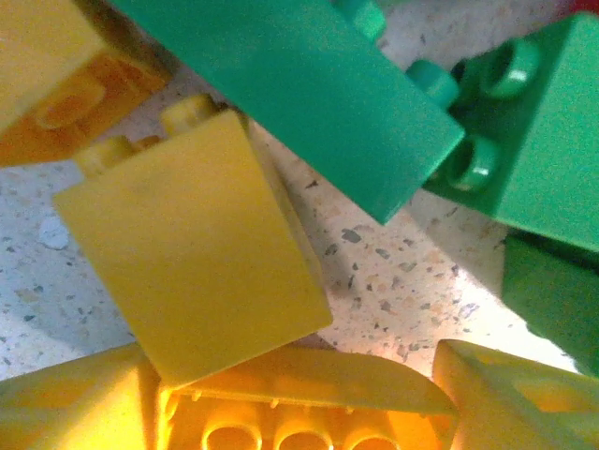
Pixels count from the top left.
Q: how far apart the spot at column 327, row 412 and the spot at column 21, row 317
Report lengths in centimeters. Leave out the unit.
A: 8.0
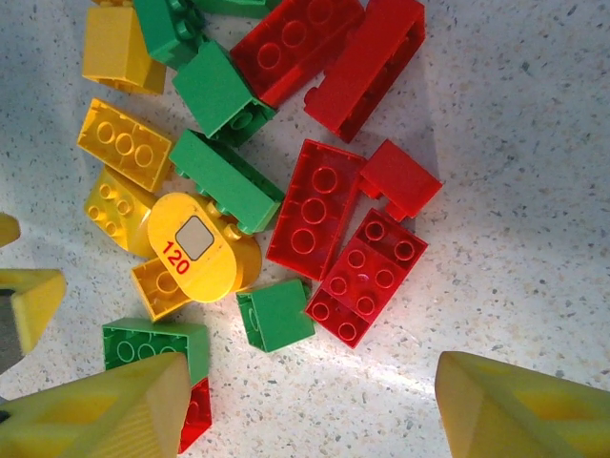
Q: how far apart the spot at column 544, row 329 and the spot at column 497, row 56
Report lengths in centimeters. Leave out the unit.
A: 13.0
